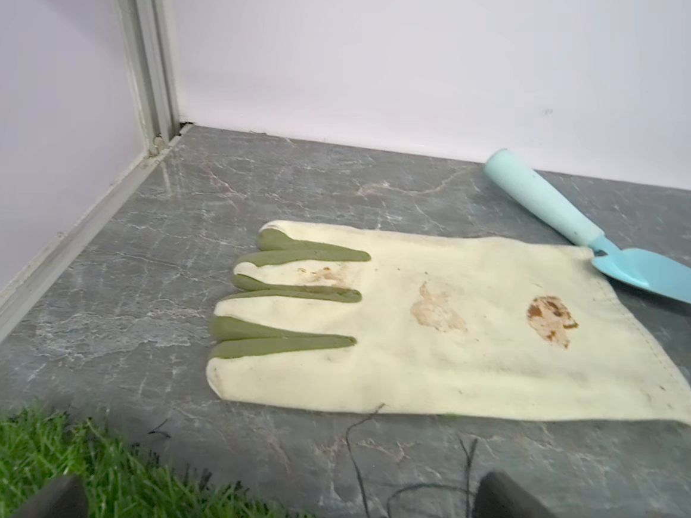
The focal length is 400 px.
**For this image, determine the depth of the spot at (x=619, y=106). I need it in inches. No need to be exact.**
Estimated at 17in.

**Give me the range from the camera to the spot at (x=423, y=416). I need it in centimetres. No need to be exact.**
About 22cm from the camera.

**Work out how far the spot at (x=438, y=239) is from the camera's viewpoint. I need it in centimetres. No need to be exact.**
Maybe 32cm.

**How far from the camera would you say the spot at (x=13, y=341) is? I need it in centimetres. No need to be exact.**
About 21cm.

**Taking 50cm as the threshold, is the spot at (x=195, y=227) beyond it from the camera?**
No

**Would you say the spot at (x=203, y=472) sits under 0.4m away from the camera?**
Yes

